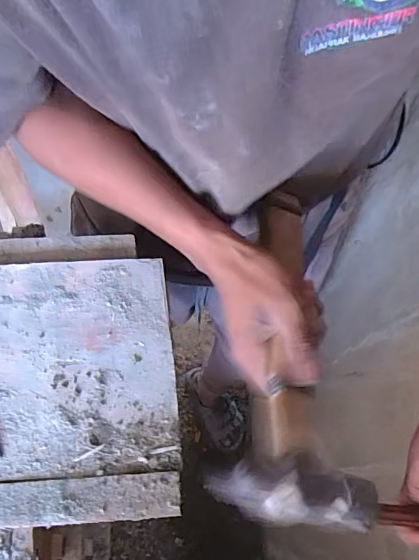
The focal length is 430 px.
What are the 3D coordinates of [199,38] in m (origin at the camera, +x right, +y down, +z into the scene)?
(-0.008, -0.113, 0.241)

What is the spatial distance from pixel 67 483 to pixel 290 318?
22.9 centimetres

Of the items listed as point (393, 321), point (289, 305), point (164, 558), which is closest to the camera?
point (289, 305)

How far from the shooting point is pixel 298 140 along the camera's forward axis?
1.112 ft

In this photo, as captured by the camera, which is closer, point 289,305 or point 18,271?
point 289,305

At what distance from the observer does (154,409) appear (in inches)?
14.69

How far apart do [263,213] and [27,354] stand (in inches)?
10.10

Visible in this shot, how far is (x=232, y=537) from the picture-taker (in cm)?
121.3

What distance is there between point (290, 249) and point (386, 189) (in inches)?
13.25

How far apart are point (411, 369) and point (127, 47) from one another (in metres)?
0.541

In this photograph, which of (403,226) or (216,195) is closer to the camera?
(216,195)

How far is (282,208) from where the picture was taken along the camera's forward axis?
1.437 feet

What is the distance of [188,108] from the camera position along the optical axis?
28.2cm

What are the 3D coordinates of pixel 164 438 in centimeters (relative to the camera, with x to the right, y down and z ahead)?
(-4.0, 14.2, 36.2)

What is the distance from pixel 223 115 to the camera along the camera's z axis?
287mm

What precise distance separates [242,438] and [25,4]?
125.6 cm

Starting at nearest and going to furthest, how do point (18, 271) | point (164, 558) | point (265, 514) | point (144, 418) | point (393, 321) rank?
point (265, 514) < point (144, 418) < point (18, 271) < point (393, 321) < point (164, 558)

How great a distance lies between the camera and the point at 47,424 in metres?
0.352

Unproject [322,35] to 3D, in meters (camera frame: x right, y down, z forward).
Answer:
(0.056, -0.122, 0.267)

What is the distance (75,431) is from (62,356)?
0.232 ft

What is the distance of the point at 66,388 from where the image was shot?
1.208ft

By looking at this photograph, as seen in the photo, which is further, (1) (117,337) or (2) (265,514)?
(1) (117,337)

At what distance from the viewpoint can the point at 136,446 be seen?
1.168ft
